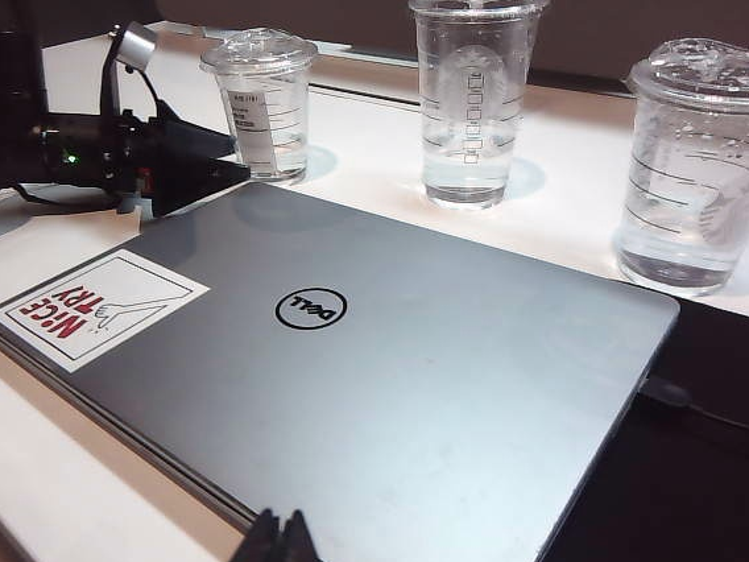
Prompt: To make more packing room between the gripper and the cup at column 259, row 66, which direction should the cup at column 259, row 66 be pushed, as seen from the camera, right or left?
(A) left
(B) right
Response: A

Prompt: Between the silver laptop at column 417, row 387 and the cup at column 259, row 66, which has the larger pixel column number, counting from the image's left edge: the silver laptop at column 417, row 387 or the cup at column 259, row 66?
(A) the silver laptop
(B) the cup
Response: A

